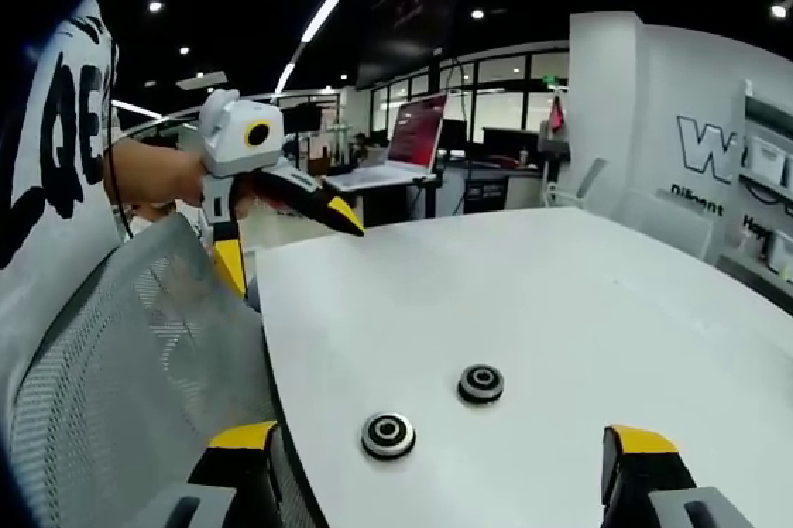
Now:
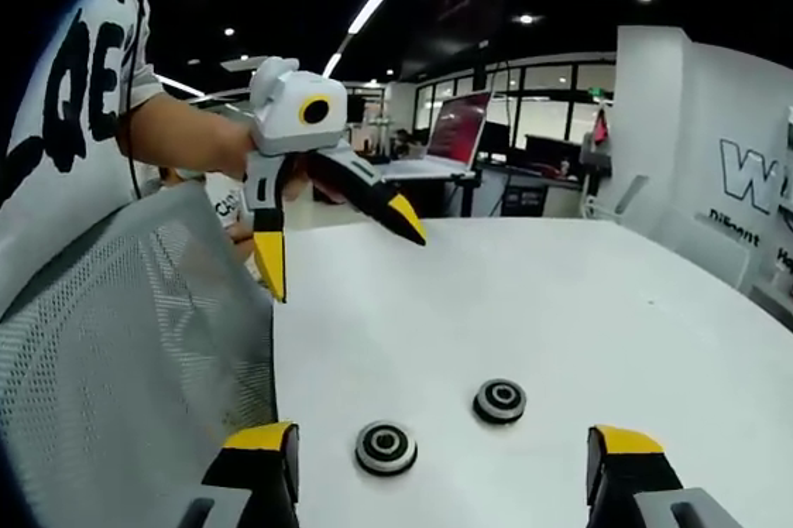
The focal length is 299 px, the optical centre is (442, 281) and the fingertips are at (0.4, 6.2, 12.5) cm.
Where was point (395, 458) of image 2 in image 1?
[396, 443]
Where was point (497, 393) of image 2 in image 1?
[477, 376]
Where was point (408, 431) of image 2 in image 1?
[405, 418]
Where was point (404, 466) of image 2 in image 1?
[405, 449]
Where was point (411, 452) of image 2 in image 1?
[410, 436]
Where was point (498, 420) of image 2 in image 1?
[481, 399]
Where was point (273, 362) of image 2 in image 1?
[270, 372]
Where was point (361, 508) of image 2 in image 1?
[372, 491]
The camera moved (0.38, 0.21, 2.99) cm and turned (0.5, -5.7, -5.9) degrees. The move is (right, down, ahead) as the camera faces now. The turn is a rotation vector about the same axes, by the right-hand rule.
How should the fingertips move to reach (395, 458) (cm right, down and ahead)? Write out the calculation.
Match in image 1: (396, 443)
Lens distortion: too large to triangulate
Depth ≈ 17.4 cm
Right of the camera ≈ -3.2 cm
Down from the camera ≈ 11.8 cm
From the fingertips = (right, down, depth) − fingertips = (-3.2, 11.8, 17.4) − (0.4, 6.2, 12.5) = (-3.6, 5.6, 4.9) cm
Between the fingers? no
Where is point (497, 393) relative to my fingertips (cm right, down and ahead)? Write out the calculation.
Match in image 1: (477, 376)
Lens distortion: small
Without the rotation = (477, 376) rotated by (-0.5, 5.7, 5.9) degrees = (497, 385)
Parallax in y = 385 − 393 = -8 px, too small to triangulate
Depth ≈ 23.6 cm
Right of the camera ≈ 4.6 cm
Down from the camera ≈ 9.3 cm
From the fingertips = (right, down, depth) − fingertips = (4.6, 9.3, 23.6) − (0.4, 6.2, 12.5) = (4.2, 3.1, 11.1) cm
Between the fingers? no
